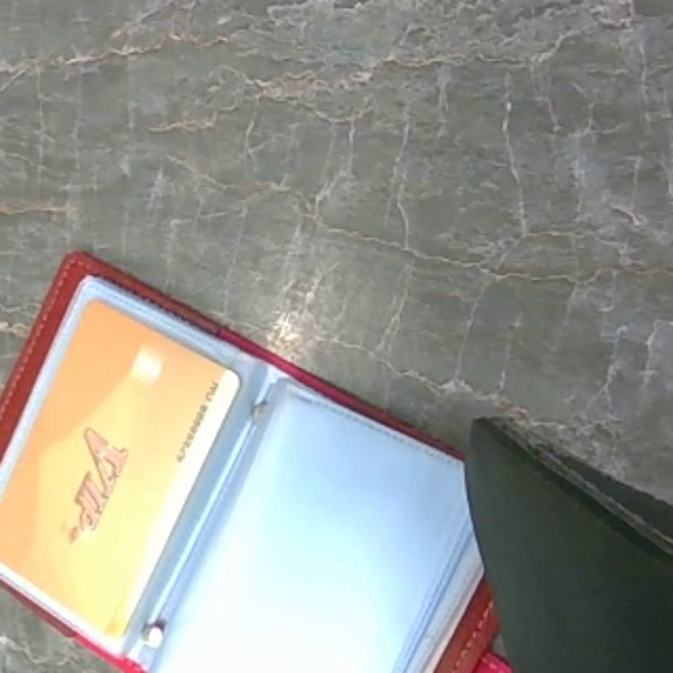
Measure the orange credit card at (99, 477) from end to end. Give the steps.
Physical size: about 8.5 cm
Edges: (44, 594), (166, 338)
Size in pixels = sqrt((166 - 44)^2 + (594 - 338)^2) = 284 px
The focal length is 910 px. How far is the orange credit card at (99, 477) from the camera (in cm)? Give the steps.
Depth = focal length * physical size / size in pixels = 910 * 8.5 / 284 = 27.2 cm
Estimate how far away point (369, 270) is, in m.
0.247
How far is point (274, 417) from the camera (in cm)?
24.5
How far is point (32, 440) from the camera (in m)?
0.275
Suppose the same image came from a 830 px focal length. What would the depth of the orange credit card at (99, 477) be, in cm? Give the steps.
Depth = focal length * physical size / size in pixels = 830 * 8.5 / 284 = 24.8 cm
